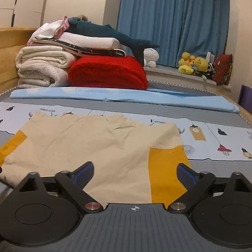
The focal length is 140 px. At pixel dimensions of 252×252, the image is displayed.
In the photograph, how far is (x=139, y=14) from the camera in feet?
5.387

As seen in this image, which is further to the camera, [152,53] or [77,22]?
[152,53]

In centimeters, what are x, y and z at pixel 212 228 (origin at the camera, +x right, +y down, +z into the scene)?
(3.1, 3.8, 3.7)

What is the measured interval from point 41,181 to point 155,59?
5.053 ft

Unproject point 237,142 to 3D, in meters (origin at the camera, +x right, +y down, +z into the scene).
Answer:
(0.528, 0.076, 0.543)

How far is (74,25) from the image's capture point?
3.175 feet

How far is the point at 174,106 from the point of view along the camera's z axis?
34.00 inches

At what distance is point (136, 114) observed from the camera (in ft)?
2.365

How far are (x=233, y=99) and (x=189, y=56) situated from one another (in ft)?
2.284

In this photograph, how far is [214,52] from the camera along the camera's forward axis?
1.656 meters

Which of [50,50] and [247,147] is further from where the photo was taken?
[50,50]

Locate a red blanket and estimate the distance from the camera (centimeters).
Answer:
(108,74), 93.1 centimeters

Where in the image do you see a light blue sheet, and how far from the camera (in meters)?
(117,95), 0.897 meters

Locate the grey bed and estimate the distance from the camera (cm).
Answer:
[240, 167], 39.7 cm

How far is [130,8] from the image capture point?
1.613m

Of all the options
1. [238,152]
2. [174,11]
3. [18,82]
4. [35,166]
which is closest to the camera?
[35,166]

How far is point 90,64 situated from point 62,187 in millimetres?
959

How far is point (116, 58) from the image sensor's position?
0.959 m

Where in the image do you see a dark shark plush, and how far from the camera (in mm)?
(106, 35), 990 mm

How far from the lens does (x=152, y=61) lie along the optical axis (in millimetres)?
1372

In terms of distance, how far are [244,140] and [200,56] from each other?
5.515 ft
